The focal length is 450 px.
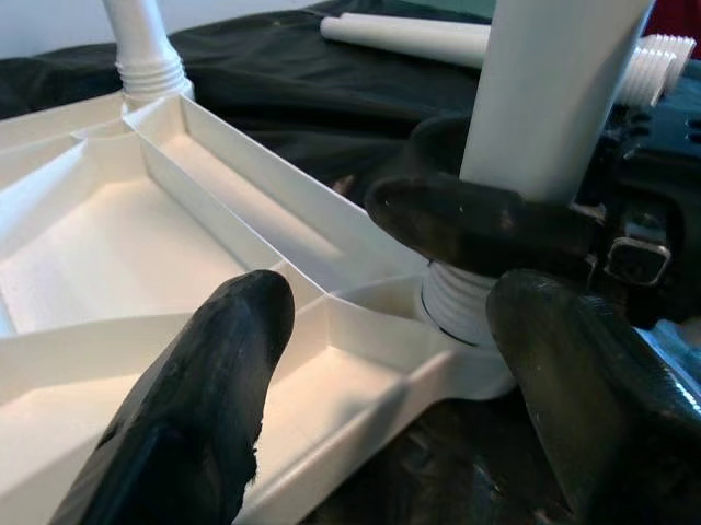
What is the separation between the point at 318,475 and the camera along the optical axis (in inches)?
5.17

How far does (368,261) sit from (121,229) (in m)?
0.15

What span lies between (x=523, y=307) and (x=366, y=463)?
0.09 m

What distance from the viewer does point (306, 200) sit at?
9.43 inches

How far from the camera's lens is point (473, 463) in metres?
0.15

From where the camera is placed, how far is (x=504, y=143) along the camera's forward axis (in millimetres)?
112

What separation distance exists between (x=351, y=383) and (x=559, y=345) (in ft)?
0.34

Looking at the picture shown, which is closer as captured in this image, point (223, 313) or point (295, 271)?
point (223, 313)

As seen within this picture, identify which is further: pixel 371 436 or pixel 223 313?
pixel 371 436

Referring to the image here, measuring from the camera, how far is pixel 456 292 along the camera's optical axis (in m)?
0.14

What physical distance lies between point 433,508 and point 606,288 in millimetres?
84

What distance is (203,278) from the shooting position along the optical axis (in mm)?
218

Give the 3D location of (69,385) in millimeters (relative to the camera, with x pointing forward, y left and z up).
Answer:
(169, 110, -48)

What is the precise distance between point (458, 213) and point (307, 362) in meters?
0.09

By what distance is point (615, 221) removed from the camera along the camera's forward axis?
10.5cm

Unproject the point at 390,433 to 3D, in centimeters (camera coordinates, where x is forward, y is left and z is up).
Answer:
(15.1, -1.1, -5.9)

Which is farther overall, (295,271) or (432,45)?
(432,45)

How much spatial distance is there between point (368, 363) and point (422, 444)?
35mm

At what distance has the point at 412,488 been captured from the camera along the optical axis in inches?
5.58

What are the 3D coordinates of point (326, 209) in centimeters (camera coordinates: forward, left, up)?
(22.7, 1.5, 2.6)

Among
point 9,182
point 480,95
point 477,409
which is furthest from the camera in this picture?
point 9,182

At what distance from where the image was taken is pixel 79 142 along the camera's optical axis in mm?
275

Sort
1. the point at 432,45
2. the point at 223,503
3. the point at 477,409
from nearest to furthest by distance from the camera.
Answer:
the point at 223,503, the point at 477,409, the point at 432,45
